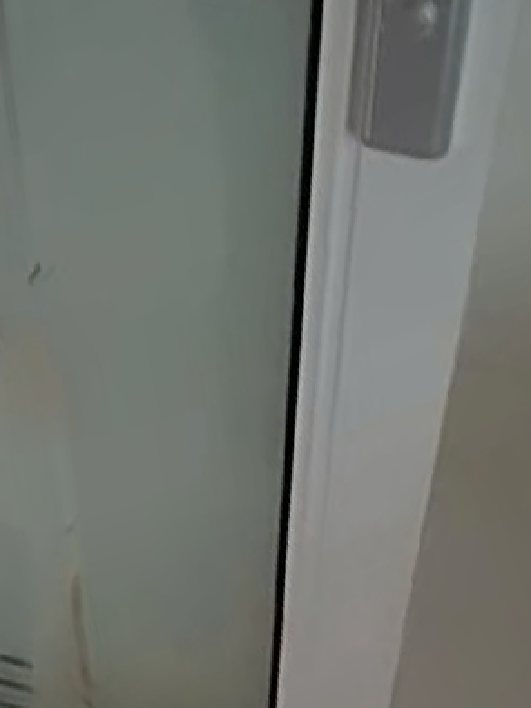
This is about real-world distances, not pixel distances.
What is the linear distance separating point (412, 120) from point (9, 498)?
4.170ft

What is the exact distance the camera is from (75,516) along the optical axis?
1655mm

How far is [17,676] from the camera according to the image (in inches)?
40.44

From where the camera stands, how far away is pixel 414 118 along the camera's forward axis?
0.522 m

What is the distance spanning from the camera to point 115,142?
1179 mm

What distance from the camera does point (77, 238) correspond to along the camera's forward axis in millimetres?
1330

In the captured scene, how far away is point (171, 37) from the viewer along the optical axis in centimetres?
106.2

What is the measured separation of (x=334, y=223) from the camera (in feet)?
1.988

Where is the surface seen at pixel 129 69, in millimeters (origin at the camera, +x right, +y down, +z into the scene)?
(-113, -237, 1092)

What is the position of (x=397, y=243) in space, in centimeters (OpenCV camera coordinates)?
(6.3, -5.2, 61.9)

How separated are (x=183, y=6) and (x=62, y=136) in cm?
20.4

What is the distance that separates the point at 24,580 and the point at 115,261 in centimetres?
57.5

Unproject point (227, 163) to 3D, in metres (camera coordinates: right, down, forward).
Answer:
(-0.036, -0.179, 1.232)

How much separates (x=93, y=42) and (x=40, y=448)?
2.256 feet

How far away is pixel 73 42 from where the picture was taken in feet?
3.538

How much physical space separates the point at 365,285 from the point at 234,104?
1.805 feet

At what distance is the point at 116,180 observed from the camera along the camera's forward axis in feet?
4.064
